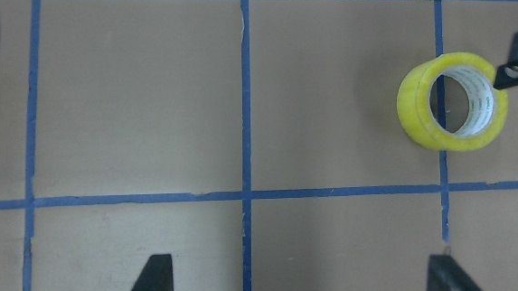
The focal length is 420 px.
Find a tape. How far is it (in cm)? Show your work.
Pixel: (470, 70)
Opposite edges: (397, 101), (507, 101)
Size in pixels = 507 - 397 = 110 px
Actual size ~ 12.2 cm
Depth = focal length * actual size / size in pixels = 420 * 12.2 / 110 = 46.6 cm
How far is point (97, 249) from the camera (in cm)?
46.7
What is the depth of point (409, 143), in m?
0.513
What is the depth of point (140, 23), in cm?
49.0
